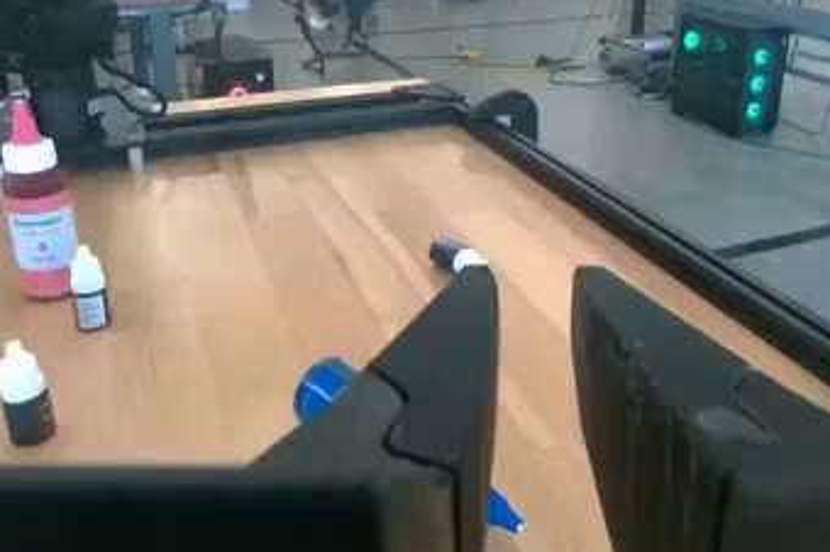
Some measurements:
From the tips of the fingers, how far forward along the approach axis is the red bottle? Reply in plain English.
33 cm along the approach axis.
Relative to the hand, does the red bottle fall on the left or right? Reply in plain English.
For the red bottle, it's left.
